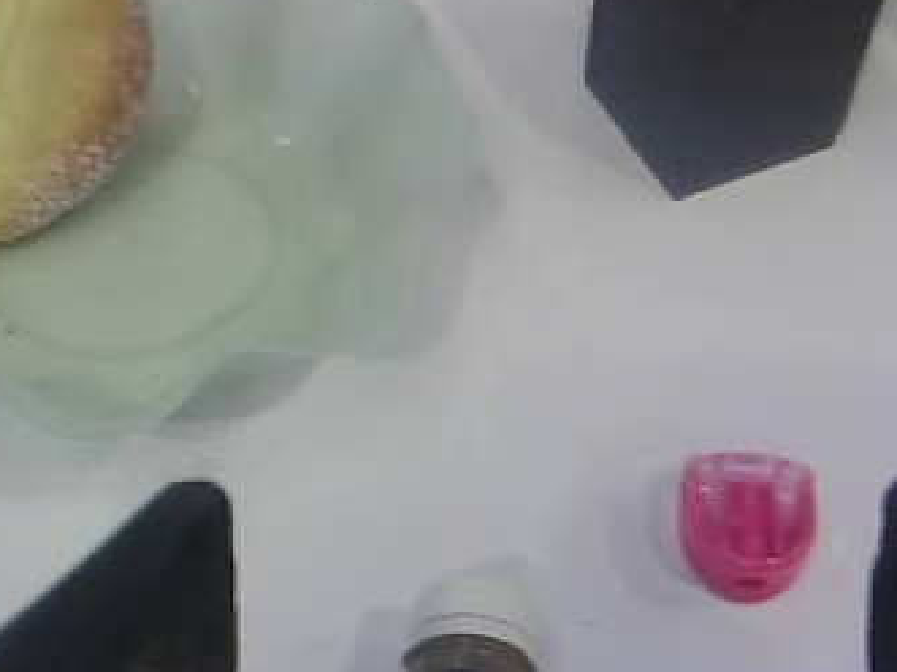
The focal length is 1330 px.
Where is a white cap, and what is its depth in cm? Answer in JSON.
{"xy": [464, 605], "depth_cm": 32.0}
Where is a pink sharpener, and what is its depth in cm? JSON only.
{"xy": [749, 508], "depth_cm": 36.8}
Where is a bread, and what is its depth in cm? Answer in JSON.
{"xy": [36, 88], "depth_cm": 40.2}
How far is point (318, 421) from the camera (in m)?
0.401
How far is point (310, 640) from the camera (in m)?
0.355
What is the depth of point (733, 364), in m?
0.423
